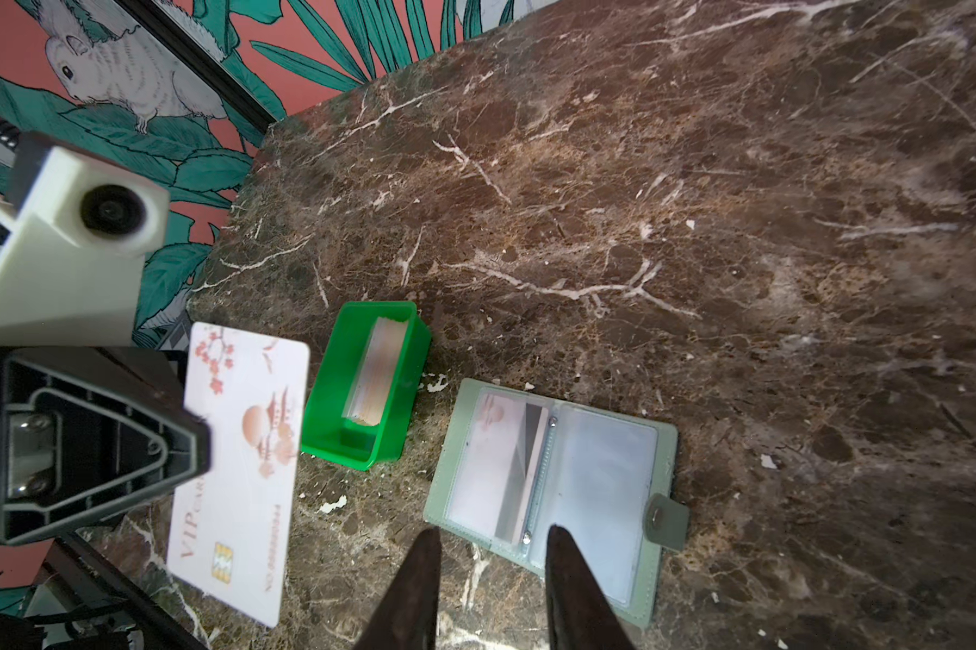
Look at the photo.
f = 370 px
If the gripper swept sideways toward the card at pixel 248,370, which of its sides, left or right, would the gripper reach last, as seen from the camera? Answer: left
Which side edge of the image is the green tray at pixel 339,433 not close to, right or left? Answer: right
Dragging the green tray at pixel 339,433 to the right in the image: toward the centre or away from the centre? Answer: toward the centre
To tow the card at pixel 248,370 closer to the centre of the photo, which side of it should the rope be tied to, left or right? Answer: right
